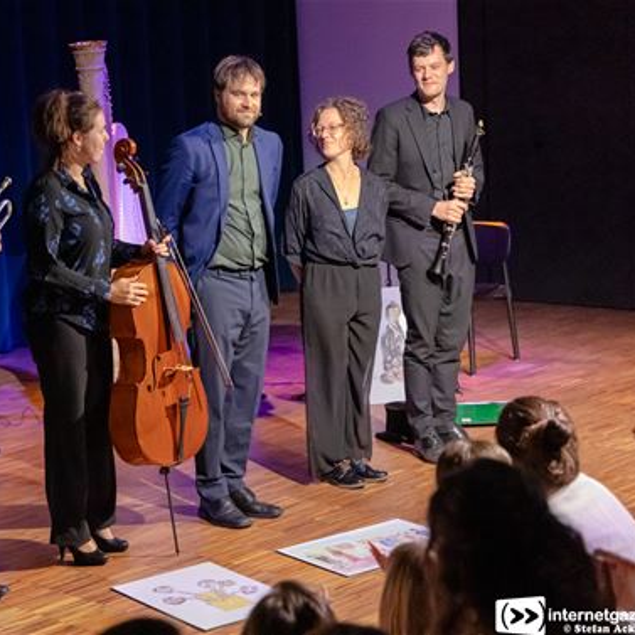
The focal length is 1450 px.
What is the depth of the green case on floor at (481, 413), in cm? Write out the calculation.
Endpoints: (456, 407), (505, 405)
Actual span ~ 19.7 cm
Span in pixels = sqrt((505 - 456)**2 + (407 - 405)**2) = 49 px
Depth = focal length * actual span / span in pixels = 1450 * 19.7 / 49 = 583.0 cm
